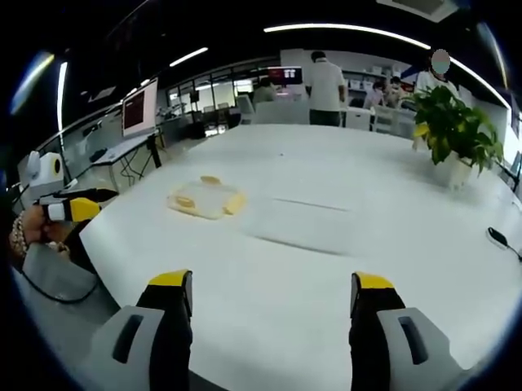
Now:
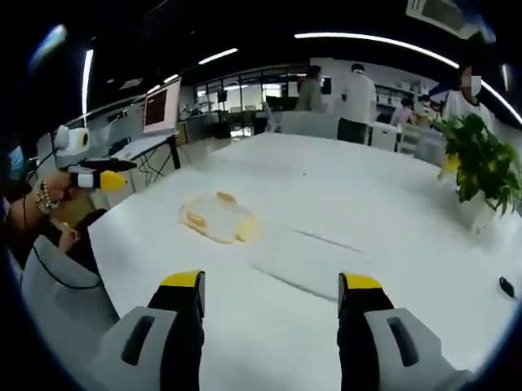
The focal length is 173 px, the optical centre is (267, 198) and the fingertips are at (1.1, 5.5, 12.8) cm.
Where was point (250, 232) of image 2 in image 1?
[238, 206]
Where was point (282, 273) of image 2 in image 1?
[273, 235]
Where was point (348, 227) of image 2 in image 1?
[329, 193]
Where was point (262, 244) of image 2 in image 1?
[250, 214]
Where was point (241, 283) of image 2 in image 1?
[235, 250]
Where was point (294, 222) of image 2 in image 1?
[278, 193]
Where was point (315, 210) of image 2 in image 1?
[296, 182]
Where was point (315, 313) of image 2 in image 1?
[312, 266]
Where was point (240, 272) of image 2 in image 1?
[232, 240]
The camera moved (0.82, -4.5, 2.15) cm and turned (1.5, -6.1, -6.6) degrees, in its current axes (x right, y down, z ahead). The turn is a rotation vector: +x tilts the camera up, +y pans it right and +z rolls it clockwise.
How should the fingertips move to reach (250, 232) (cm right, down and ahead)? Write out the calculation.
Match in image 1: (238, 206)
Lens distortion: small
Without the rotation = (238, 206) rotated by (-1.5, 6.1, 6.6) degrees = (256, 208)
Parallax in y = 208 - 232 = -24 px
Pixels from centre = 208 - 198 = 10 px
Depth = (focal length × move down - pixels from centre × move ahead) / parallax = (173 × (-4.5) - 10 × 2.15) / (-24) = (-778.5 - 21.5) / (-24) = -800 / (-24) = 33.3 cm
Right of the camera ≈ -3.3 cm
Down from the camera ≈ 6.7 cm
From the fingertips = (right, down, depth) - fingertips = (-3.3, 6.7, 33.3) - (1.1, 5.5, 12.8) = (-4.4, 1.2, 20.5) cm
If I closed now, would that point be between the fingertips? no
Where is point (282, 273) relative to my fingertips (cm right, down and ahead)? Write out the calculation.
Match in image 1: (273, 235)
Lens distortion: too large to triangulate
Depth ≈ 24.7 cm
Right of the camera ≈ 2.3 cm
Down from the camera ≈ 11.5 cm
From the fingertips = (right, down, depth) - fingertips = (2.3, 11.5, 24.7) - (1.1, 5.5, 12.8) = (1.2, 6.0, 11.9) cm
If I closed now, would that point be between the fingertips? no
